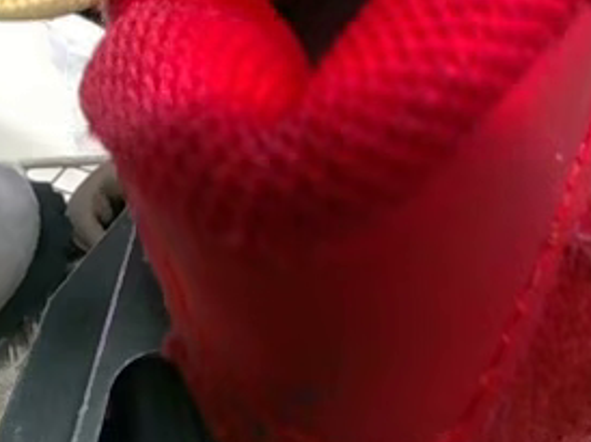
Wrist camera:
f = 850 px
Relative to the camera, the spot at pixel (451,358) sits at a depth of 6 centimeters.
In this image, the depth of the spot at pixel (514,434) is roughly 7 centimeters.
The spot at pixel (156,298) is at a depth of 7 centimeters.
